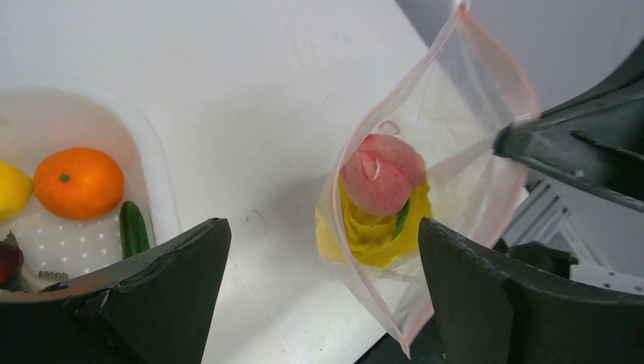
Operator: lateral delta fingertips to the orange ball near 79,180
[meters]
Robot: Left by 0.236 m.
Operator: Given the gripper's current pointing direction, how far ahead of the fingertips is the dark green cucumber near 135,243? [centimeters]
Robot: 9.4 cm.
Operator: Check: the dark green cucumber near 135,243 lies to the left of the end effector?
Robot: Yes.
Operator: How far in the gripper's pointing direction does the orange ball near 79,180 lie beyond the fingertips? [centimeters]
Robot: 12.3 cm.
